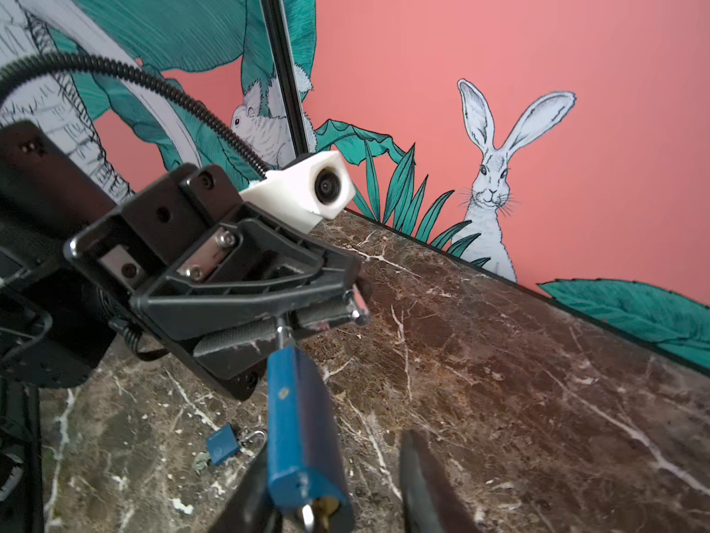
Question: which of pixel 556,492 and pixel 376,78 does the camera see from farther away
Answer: pixel 376,78

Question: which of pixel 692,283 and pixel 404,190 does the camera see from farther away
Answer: pixel 404,190

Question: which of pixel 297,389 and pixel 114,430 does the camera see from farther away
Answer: pixel 114,430

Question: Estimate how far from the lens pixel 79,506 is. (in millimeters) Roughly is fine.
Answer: 347

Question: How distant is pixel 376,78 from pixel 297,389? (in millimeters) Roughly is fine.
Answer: 647

